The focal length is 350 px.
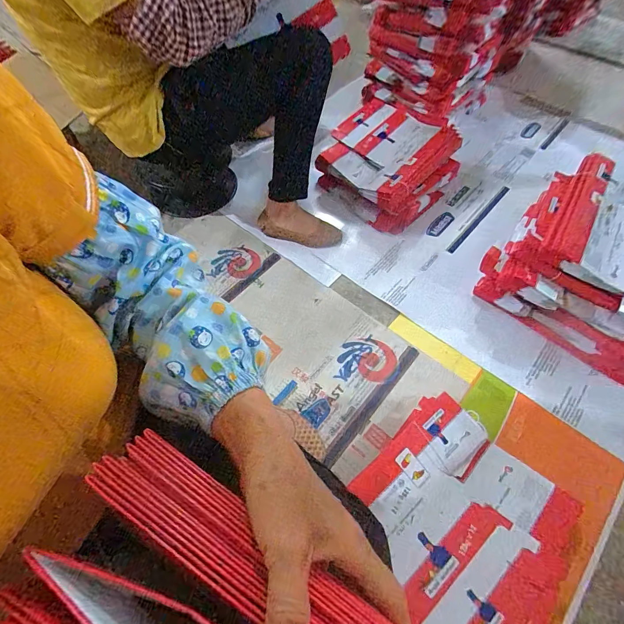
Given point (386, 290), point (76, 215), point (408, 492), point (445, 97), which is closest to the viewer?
point (76, 215)

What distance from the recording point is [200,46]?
0.580m

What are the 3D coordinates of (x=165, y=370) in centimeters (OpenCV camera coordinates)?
(-11.2, 4.4, 26.9)

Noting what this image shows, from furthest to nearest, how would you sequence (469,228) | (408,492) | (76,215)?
1. (469,228)
2. (408,492)
3. (76,215)

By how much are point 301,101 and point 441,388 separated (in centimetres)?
76.4

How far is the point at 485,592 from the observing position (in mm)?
534

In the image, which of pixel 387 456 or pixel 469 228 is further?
pixel 469 228

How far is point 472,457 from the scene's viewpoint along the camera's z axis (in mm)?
642

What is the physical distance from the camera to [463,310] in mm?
829

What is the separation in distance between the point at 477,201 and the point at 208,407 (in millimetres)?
1007

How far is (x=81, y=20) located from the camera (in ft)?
1.746

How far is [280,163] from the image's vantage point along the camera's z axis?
100.6cm

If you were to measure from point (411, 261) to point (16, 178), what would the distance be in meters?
0.830

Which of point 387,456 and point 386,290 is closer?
point 387,456

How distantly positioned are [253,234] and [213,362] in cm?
74.1

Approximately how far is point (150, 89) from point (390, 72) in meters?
0.801

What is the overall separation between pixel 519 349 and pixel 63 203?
83.3 cm

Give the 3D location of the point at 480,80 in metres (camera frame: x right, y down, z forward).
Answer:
(0.529, -0.726, 1.101)

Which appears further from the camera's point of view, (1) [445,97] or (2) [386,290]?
(1) [445,97]

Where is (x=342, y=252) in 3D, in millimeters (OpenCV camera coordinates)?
(81, -157, 929)

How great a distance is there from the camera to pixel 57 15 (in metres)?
0.533

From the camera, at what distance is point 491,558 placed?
55.9 centimetres

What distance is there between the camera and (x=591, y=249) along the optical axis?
2.193ft
